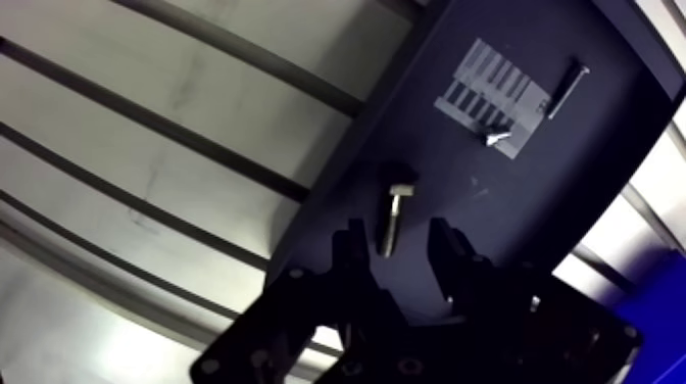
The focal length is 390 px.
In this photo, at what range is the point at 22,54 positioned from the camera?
153 mm

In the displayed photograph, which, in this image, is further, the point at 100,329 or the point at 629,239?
the point at 100,329

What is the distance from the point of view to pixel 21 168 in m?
0.182

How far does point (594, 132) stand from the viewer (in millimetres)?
165

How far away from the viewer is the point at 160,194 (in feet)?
0.625

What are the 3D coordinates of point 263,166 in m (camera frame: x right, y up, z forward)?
(-0.031, 0.014, 0.187)

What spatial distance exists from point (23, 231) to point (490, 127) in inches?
11.30

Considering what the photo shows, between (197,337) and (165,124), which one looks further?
(197,337)

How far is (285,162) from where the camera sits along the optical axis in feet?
0.596

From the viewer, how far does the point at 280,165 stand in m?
0.182

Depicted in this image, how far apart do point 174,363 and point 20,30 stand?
0.766 feet

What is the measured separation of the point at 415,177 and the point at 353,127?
3.6cm

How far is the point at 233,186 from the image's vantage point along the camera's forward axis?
189 mm

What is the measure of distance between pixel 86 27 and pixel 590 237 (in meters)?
0.304

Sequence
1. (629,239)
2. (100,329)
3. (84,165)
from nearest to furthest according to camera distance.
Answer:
1. (84,165)
2. (629,239)
3. (100,329)

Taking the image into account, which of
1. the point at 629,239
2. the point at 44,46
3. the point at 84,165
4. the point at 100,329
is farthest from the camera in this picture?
the point at 100,329

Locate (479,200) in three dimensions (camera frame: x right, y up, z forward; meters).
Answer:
(0.075, -0.002, 0.185)

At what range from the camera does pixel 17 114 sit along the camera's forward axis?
165 millimetres

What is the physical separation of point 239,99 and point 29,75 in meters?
0.121

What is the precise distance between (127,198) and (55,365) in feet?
0.679

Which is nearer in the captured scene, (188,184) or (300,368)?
(188,184)

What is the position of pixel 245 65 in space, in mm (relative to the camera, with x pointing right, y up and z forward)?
(-35, 56, 159)

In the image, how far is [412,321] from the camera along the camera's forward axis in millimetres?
229
